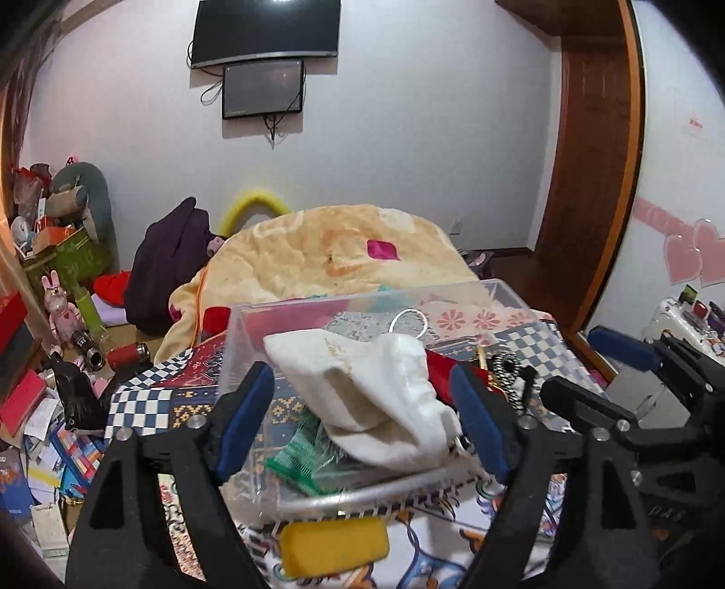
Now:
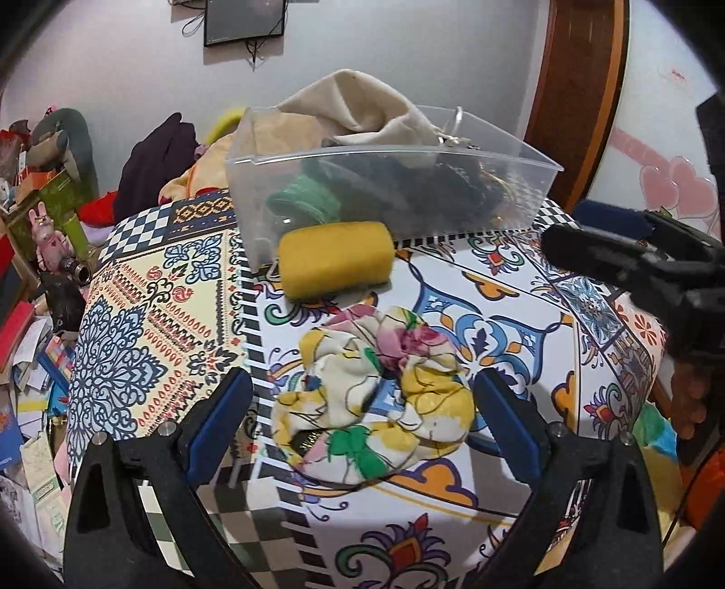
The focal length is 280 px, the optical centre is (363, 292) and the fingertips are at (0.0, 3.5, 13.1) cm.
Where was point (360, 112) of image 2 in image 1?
[359, 409]
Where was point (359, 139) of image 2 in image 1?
[360, 449]
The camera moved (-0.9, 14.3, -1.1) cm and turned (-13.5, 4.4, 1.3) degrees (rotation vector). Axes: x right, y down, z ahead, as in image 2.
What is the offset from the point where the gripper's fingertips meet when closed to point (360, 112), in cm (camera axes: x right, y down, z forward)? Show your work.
Match in image 1: (359, 409)
Lens distortion: too large to triangulate
Depth ≈ 15.3 cm
Right of the camera ≈ -0.2 cm
Down from the camera ≈ -11.6 cm
Offset = (right, down, depth) - fingertips = (-0.2, -11.6, 15.3) - (0.0, 3.5, 13.1) = (-0.2, -15.1, 2.2) cm
Would the fingertips close on that exact spot? no
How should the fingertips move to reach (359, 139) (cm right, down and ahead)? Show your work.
Match in image 1: (360, 449)
Lens distortion: too large to triangulate
Depth ≈ 15.2 cm
Right of the camera ≈ -0.2 cm
Down from the camera ≈ -9.3 cm
Offset = (right, down, depth) - fingertips = (-0.2, -9.3, 15.2) - (0.0, 3.5, 13.1) = (-0.2, -12.8, 2.1) cm
Would the fingertips close on that exact spot? no
